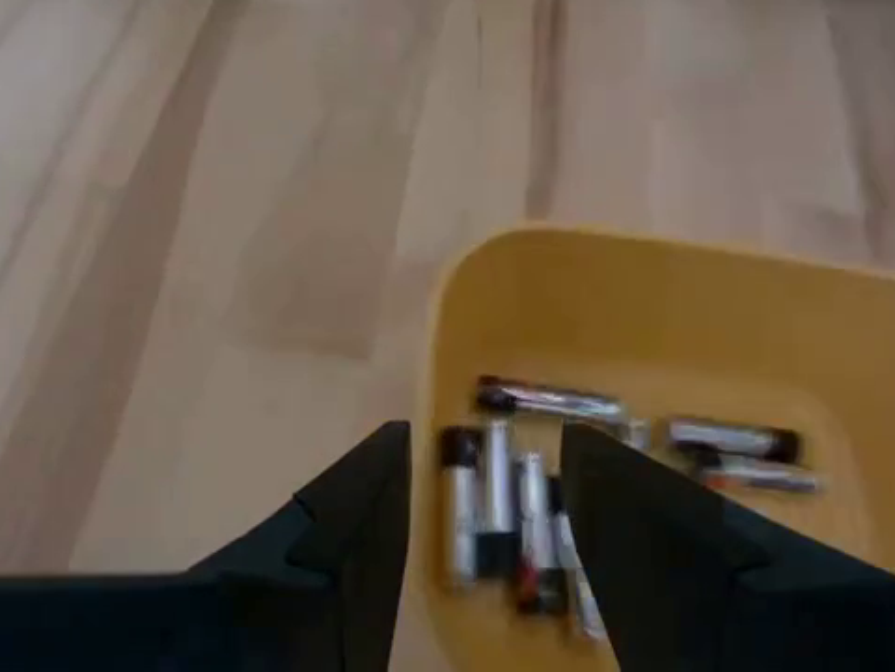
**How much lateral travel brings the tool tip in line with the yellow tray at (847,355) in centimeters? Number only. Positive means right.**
11.6

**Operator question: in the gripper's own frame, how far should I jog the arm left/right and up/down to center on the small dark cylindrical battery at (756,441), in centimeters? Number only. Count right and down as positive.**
(8.9, 3.5)

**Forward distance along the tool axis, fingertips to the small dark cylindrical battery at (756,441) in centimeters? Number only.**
6.6

